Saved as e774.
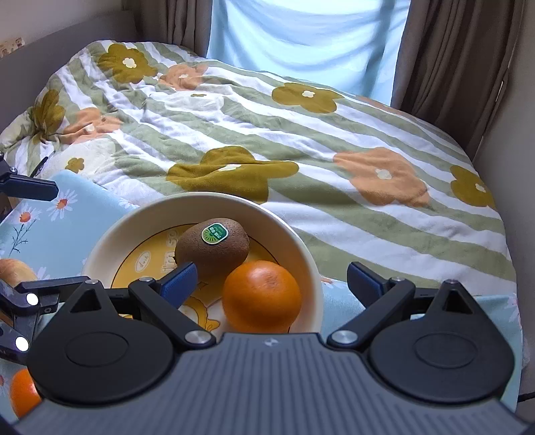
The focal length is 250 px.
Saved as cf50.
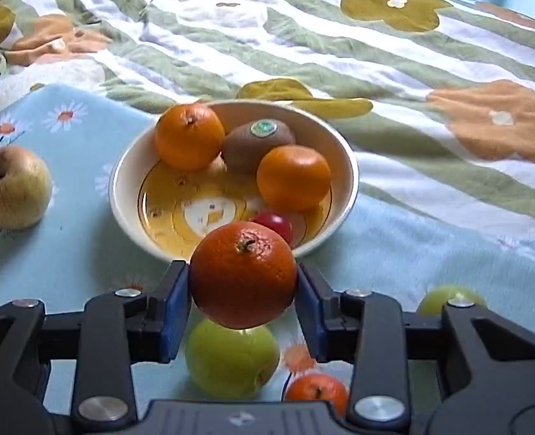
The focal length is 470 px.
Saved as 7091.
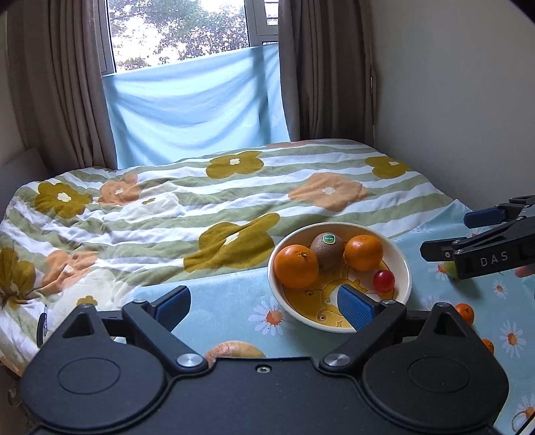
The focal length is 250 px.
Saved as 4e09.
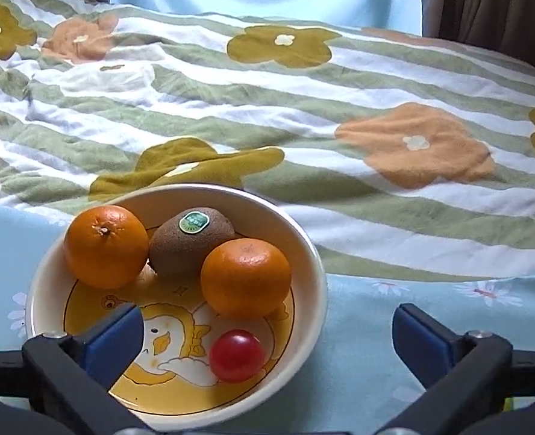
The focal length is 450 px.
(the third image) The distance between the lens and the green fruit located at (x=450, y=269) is 12.0 in.
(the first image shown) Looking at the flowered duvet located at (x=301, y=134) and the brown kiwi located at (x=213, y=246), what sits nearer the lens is the brown kiwi.
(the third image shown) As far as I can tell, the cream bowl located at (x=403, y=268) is 12.3 in from the camera.
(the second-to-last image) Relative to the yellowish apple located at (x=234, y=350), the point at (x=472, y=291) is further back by 2.7 in.
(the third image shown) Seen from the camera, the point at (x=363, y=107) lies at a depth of 51.7 in.
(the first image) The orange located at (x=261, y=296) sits 6.1 in from the camera.
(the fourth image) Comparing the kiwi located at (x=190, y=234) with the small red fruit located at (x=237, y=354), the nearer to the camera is the small red fruit.
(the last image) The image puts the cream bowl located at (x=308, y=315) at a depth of 10.8 in.
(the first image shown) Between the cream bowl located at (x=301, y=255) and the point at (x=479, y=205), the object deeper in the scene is the point at (x=479, y=205).
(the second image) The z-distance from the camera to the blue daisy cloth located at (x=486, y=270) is 13.5 in.
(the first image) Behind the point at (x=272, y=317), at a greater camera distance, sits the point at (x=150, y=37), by 39.7 in.
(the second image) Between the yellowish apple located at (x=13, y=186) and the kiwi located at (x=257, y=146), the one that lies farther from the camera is the kiwi.
